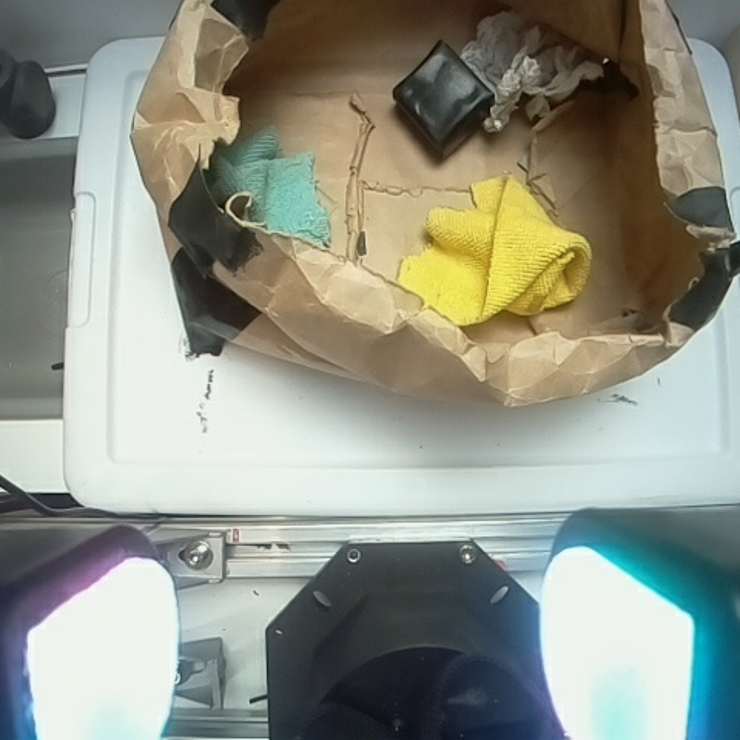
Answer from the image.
How wide must the gripper open to fit around the black box? Round it. Tell me briefly. Answer: The black box is roughly 2 inches across.
Estimate depth: the black box. Round it. Use a full sentence. Answer: The range from the camera to the black box is 11 inches.
What is the distance between the paper basin seen at (336,301) and the black box seen at (441,94), measured point to point? Round it. Use a full sentence. Answer: The straight-line distance between the paper basin and the black box is 7 inches.
